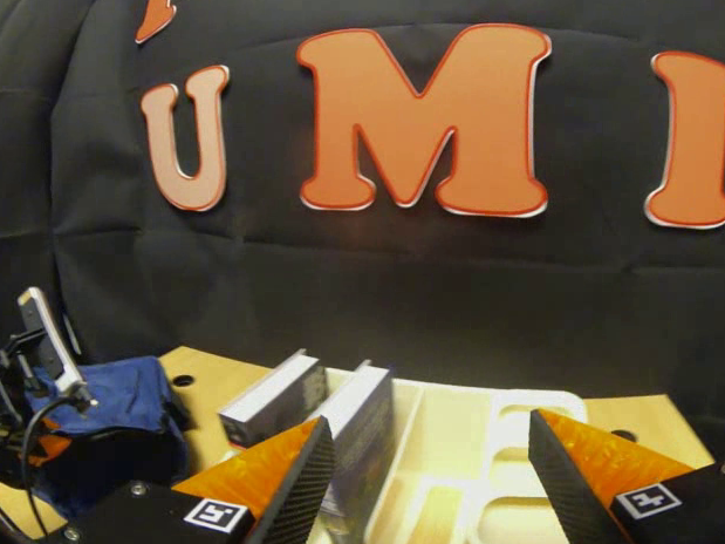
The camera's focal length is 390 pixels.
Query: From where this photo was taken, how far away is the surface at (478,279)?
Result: Roughly 52.5 cm.
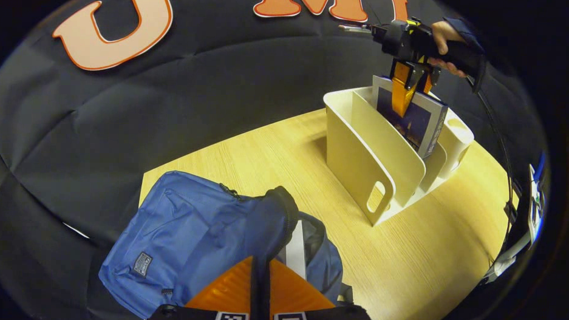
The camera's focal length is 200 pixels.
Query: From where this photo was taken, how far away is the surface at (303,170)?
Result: Roughly 46.5 cm.
